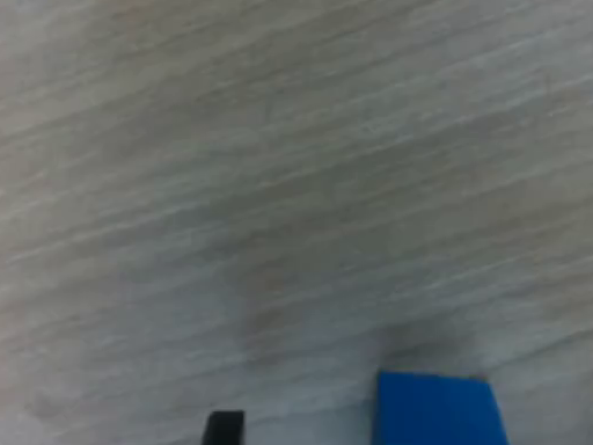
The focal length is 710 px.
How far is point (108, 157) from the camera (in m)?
0.153
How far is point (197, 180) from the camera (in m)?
0.153
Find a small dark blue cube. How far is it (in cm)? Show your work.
Position in the image: (432, 416)
Opposite edges: (376, 414), (499, 414)
Size in the image = 499 - 376 = 123 px
Physical size ≈ 2.5 cm
Depth = focal length · physical size / size in the image = 710 · 2.5 / 123 = 14.4 cm
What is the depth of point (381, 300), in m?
0.157
